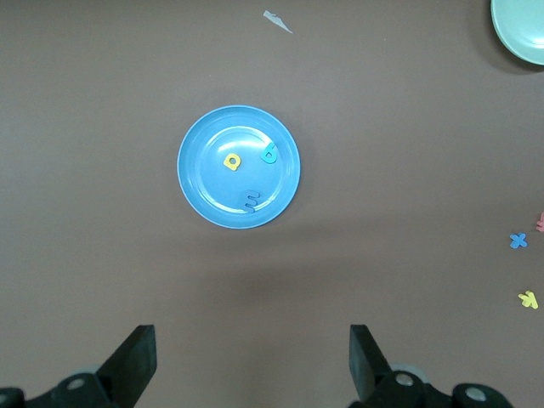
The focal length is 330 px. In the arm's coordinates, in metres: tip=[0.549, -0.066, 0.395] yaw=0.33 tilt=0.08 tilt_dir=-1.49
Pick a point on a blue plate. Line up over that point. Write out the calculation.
Blue plate: at (194, 174)
Where the gripper would land: (273, 205)
Gap right in the picture ~ -0.129 m
Gap up in the picture ~ 0.054 m
Picture right, in the arm's axes = (cos(yaw), sin(yaw)) = (cos(0.33), sin(0.33)) = (0.946, 0.324)
Picture up, in the arm's axes = (-sin(yaw), cos(yaw)) = (-0.324, 0.946)
Move = gap right * picture right + gap up * picture up = -0.129 * (0.946, 0.324) + 0.054 * (-0.324, 0.946) = (-0.140, 0.009) m
New position = tip + move = (0.549, -0.066) + (-0.140, 0.009) = (0.409, -0.057) m
Length of the move = sqrt((-0.140)**2 + 0.009**2) = 0.140 m
Lined up already (within 0.02 m)? 0.140 >= 0.02, so no
